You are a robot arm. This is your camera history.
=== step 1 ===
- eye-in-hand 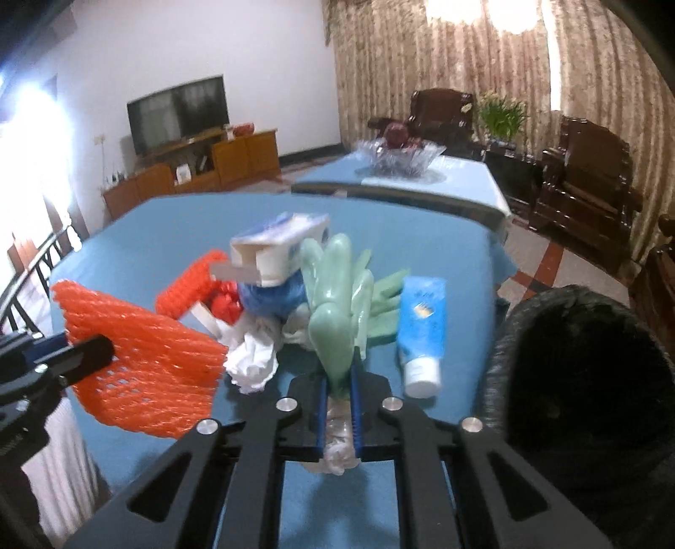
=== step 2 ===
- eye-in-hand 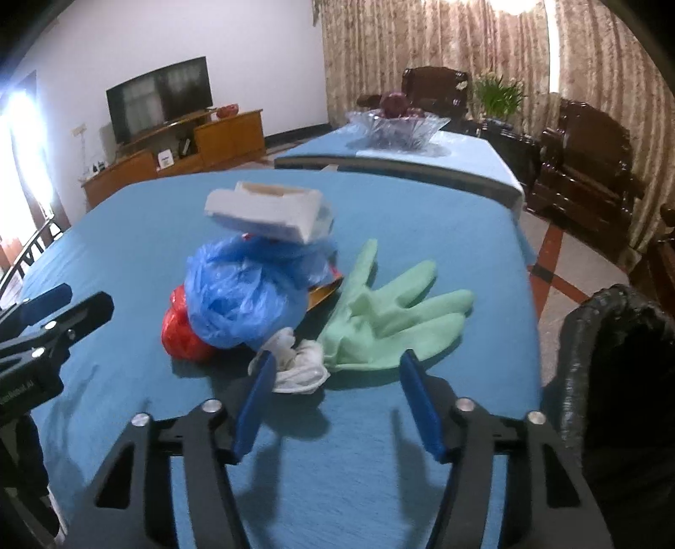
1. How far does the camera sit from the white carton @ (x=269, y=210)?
0.12 m
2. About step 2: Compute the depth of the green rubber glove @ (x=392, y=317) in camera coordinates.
0.17 m
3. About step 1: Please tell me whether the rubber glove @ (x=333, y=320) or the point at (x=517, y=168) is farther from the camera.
the point at (x=517, y=168)
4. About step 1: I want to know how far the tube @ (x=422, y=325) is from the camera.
0.22 m
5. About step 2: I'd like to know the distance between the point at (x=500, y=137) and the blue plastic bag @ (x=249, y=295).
2.18 m
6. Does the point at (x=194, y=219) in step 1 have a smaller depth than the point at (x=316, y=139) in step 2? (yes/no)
yes
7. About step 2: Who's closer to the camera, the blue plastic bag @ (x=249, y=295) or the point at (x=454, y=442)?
the point at (x=454, y=442)
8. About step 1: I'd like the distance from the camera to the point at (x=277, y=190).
2.37 m
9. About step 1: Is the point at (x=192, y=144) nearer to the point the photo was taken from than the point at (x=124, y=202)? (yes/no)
no
